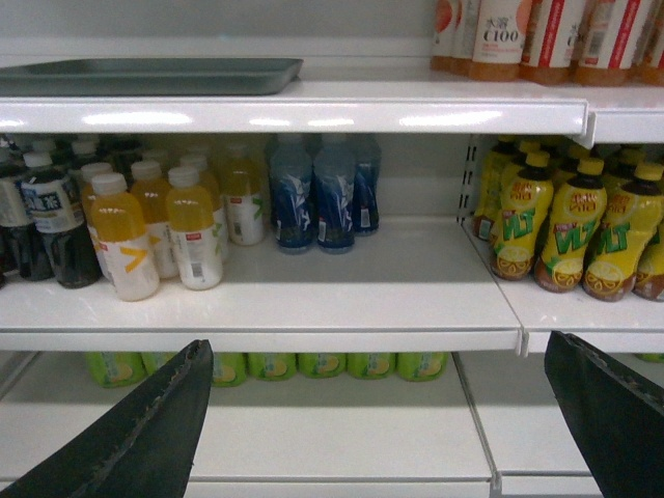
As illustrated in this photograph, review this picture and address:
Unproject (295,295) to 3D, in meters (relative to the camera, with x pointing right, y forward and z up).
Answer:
(-0.066, 0.631, -0.058)

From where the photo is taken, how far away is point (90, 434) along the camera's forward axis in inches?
2.73

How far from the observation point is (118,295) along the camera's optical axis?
23.86 inches

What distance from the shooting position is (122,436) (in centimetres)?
6.8

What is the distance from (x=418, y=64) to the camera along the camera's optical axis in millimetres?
711

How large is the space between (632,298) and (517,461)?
0.310 metres

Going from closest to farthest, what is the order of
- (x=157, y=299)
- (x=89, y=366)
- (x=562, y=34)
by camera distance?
(x=562, y=34) < (x=157, y=299) < (x=89, y=366)

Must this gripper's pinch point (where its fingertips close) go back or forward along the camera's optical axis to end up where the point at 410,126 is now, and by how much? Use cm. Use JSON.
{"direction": "forward", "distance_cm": 31.0}

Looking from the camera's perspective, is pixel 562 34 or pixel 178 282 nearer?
pixel 562 34

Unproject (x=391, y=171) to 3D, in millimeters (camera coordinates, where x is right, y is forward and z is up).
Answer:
(101, 801, 163)

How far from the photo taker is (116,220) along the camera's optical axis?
1.816 ft

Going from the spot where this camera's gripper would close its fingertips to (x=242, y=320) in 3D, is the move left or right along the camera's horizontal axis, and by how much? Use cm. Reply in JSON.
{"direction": "left", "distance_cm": 14.2}

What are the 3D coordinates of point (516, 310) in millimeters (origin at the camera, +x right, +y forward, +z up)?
(254, 596, -78)

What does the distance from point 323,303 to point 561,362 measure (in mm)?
526

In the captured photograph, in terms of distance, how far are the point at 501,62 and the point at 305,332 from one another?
43.0 centimetres

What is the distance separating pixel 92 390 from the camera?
796mm

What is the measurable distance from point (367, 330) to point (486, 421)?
337mm

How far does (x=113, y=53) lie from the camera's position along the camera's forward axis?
2.281 feet

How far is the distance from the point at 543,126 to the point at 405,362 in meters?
0.508

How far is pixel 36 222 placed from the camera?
1.925ft

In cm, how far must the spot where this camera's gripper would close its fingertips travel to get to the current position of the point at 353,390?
73.4

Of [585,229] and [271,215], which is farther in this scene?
[271,215]

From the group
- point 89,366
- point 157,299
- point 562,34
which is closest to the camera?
point 562,34

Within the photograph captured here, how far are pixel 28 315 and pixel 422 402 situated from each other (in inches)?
25.55

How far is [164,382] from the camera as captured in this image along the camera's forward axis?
0.081m

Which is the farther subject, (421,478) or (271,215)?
(271,215)

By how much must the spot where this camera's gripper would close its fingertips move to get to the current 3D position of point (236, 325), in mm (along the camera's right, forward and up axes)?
(-149, 466, -71)
